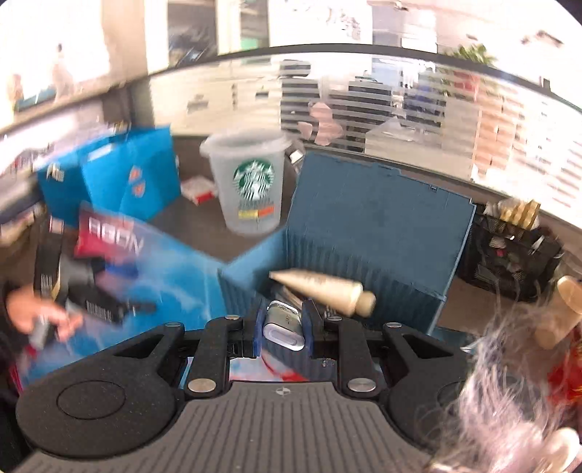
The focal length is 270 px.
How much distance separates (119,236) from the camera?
47.2 centimetres

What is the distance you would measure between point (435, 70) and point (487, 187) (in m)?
0.230

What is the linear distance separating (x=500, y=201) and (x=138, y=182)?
746mm

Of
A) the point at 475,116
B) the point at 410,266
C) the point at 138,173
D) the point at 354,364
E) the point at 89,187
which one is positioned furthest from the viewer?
the point at 138,173

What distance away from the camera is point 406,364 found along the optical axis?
62mm

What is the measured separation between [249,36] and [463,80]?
119.9 cm

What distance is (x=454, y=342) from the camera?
0.290m

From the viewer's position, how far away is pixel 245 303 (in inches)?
11.08

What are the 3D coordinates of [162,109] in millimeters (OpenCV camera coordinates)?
(-388, -435, 761)

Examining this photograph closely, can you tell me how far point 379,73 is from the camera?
40.3 cm

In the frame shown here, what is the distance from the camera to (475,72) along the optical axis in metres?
0.301

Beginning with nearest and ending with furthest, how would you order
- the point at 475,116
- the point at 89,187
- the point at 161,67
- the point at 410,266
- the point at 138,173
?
the point at 410,266 → the point at 475,116 → the point at 89,187 → the point at 138,173 → the point at 161,67

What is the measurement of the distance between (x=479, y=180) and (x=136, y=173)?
0.702 metres

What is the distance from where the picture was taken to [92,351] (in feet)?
0.956

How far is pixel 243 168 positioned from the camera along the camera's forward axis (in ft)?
1.425

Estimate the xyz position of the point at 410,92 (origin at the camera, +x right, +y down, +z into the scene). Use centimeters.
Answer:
(23.2, -26.5, 39.2)

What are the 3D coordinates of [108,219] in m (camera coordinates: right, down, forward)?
(-0.330, -0.042, 0.448)

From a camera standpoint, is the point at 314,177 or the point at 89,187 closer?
the point at 314,177

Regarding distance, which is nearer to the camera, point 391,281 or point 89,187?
point 391,281

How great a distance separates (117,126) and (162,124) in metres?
0.218

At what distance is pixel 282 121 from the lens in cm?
56.8

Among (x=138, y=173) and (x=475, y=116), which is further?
(x=138, y=173)

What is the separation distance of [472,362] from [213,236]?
512 mm
